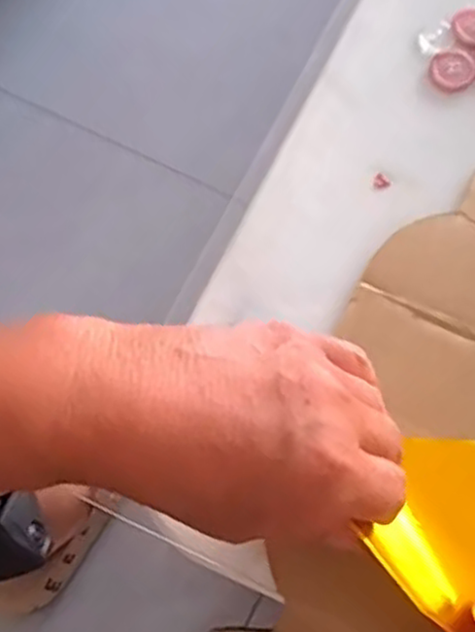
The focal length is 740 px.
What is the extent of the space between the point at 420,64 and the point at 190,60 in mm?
987

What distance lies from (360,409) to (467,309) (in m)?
0.124

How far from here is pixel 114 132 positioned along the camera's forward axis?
1347 mm

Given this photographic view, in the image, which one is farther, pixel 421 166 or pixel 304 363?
pixel 421 166

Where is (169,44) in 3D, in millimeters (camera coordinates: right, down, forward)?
(-110, -454, 1328)

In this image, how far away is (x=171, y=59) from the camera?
133.1 cm

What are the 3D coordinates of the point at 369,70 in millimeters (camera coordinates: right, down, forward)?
(74, -134, 420)

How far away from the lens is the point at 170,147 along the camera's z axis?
1.372 meters

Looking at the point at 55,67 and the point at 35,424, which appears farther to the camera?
the point at 55,67

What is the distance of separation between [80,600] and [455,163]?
22.22 inches

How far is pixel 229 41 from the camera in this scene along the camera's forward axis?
134.4cm

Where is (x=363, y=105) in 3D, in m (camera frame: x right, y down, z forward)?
(0.069, -0.113, 0.412)

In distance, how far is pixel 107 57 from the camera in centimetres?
131.2

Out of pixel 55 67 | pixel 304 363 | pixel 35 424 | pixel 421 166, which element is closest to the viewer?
pixel 35 424

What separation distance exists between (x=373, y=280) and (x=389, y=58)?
13.6 cm

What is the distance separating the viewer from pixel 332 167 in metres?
0.399

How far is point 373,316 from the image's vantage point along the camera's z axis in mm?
368

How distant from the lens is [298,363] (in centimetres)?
26.4

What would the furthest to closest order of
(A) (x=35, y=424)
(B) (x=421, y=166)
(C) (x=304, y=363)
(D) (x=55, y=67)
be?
(D) (x=55, y=67) > (B) (x=421, y=166) > (C) (x=304, y=363) > (A) (x=35, y=424)

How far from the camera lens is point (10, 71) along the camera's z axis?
4.142 ft

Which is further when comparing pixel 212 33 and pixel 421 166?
pixel 212 33

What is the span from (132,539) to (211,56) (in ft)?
2.993

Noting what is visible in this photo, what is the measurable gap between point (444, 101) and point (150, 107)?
3.261 feet
